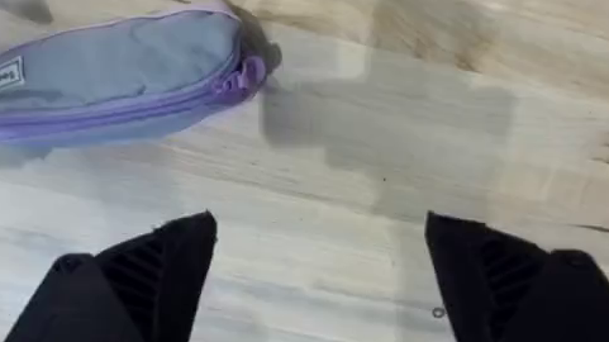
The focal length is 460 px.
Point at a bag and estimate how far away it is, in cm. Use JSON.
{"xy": [125, 79], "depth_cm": 27.3}
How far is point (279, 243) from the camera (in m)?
0.424
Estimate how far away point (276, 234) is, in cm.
42.0
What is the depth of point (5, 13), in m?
0.351
